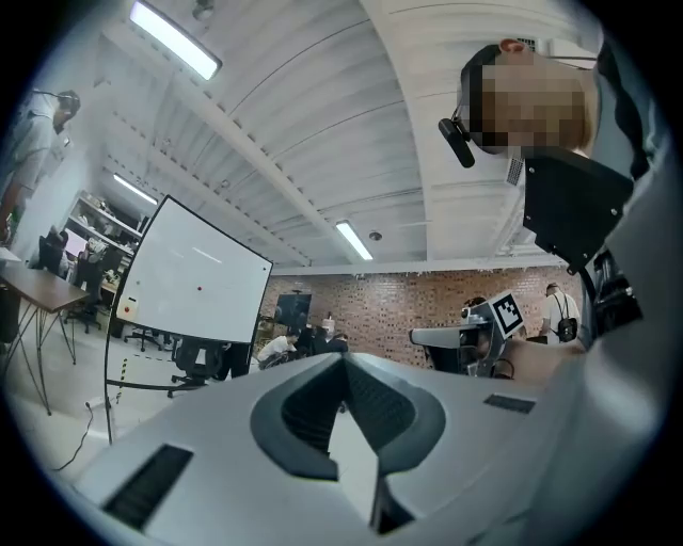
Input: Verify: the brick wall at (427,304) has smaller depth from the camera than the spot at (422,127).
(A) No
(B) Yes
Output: A
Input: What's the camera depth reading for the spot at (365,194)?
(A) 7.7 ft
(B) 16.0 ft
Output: A
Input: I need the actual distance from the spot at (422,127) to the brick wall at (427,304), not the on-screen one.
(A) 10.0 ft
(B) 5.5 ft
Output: A
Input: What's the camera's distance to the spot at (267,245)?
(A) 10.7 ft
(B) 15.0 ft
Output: B
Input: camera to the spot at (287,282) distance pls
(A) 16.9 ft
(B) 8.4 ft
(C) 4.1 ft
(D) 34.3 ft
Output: A
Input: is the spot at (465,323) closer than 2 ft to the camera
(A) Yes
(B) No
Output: A
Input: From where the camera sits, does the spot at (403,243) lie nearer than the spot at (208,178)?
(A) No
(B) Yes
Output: A
